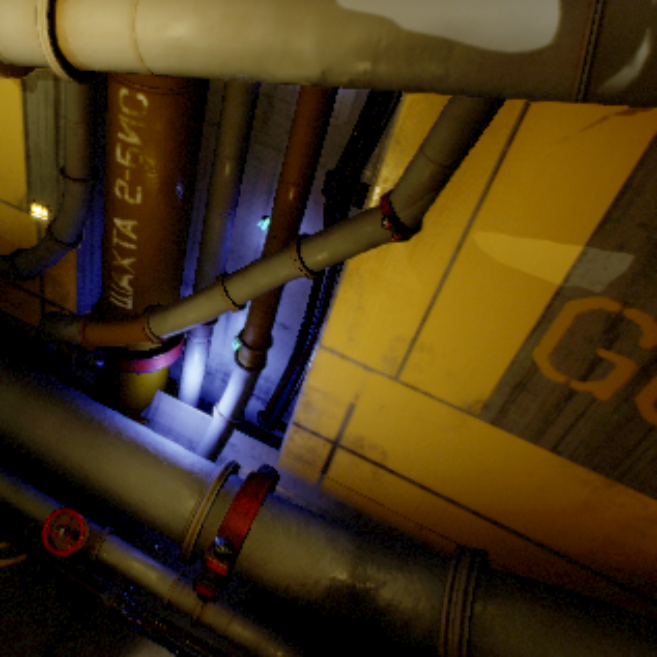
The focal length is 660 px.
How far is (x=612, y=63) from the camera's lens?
8.29ft

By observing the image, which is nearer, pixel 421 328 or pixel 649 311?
pixel 649 311

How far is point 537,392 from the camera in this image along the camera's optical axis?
203 inches

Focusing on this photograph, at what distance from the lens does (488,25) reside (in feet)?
8.45

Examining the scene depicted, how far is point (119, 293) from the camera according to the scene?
5.66 m

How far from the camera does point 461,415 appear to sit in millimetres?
5553

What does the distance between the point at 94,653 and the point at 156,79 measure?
4.48 m

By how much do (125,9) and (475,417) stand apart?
13.0 feet

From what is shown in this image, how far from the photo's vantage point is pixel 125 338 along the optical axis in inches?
212

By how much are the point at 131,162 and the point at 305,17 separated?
2.40m

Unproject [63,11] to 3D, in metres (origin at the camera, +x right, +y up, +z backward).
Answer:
(-1.35, 1.63, -3.08)

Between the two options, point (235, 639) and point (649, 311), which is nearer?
point (649, 311)

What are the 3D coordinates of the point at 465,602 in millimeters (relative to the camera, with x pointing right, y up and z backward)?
(898, -1885, -5121)

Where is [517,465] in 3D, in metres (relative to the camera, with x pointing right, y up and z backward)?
(1.41, -1.03, -5.68)

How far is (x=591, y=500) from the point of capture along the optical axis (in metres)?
5.64

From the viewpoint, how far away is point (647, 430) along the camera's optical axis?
5.05m

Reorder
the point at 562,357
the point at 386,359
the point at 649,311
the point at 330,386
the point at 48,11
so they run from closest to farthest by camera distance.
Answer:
the point at 48,11 → the point at 649,311 → the point at 562,357 → the point at 386,359 → the point at 330,386

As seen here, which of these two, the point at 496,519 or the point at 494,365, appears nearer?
the point at 494,365

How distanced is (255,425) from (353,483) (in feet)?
4.29

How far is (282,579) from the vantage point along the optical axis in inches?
219

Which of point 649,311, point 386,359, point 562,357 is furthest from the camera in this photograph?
point 386,359

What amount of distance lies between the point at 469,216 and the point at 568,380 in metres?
1.41

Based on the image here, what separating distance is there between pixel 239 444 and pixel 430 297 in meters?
2.80
